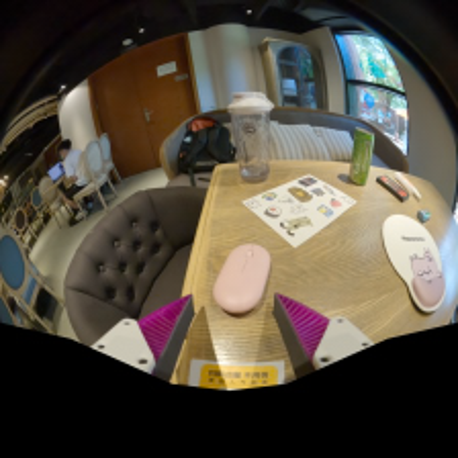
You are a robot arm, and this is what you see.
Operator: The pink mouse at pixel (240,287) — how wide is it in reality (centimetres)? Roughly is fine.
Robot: Best guess: 6 cm.
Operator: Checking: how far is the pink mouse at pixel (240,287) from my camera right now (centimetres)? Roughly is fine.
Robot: Around 21 cm.
